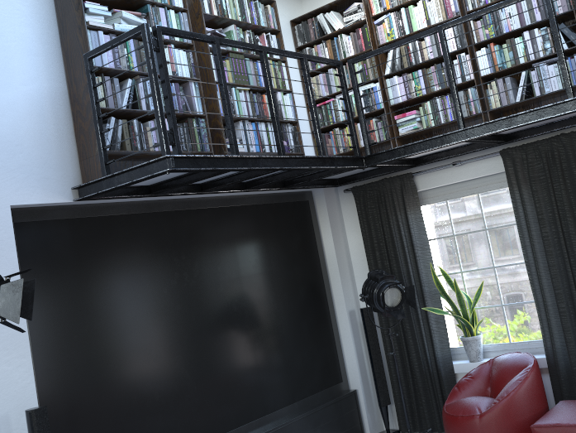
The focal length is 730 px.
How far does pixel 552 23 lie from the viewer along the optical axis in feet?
16.7

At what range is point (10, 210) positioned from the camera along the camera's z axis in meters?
4.52

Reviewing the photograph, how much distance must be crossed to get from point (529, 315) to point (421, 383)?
46.0 inches

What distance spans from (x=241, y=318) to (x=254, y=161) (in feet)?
5.49

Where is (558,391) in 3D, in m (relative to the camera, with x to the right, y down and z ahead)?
(2.22, 1.43, 6.11)

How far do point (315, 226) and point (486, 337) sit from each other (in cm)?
189

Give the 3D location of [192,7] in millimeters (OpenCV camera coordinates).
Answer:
(-780, -1694, 5879)

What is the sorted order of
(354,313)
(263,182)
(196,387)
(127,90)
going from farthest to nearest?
(354,313), (263,182), (196,387), (127,90)

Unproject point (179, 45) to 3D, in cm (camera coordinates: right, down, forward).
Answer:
(-84, -133, 561)

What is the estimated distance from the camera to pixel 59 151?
488cm

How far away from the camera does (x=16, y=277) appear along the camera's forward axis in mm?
4479

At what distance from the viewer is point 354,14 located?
685 centimetres

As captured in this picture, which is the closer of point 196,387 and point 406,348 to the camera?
point 196,387

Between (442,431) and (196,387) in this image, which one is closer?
(196,387)

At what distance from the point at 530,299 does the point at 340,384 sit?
192 centimetres

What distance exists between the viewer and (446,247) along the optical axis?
6879 mm

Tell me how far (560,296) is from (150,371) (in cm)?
331

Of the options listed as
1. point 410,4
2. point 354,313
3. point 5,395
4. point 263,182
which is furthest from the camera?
point 354,313

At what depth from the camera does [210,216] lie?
239 inches

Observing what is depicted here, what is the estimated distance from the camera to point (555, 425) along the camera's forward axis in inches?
203

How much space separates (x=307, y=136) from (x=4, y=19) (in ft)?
10.6

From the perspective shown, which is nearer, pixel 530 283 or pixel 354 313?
pixel 530 283

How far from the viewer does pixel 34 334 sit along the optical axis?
4637 mm
